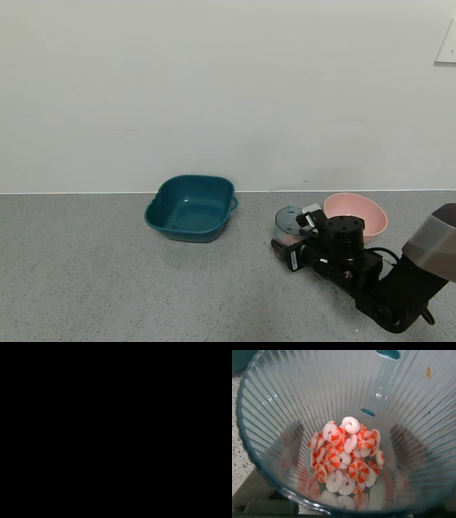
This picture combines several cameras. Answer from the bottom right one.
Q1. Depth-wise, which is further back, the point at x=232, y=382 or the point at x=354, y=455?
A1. point at x=232, y=382

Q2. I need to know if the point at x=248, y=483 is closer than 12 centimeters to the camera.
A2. yes

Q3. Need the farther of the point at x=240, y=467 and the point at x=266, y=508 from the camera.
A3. point at x=240, y=467

